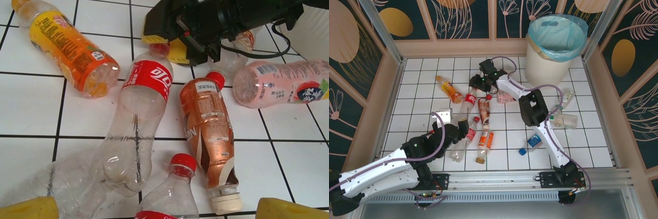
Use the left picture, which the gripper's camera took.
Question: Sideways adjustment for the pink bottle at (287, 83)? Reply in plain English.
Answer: Laterally, the pink bottle at (287, 83) lies away from the gripper tips by 19.4 cm right.

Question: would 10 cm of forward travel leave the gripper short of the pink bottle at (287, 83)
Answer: yes

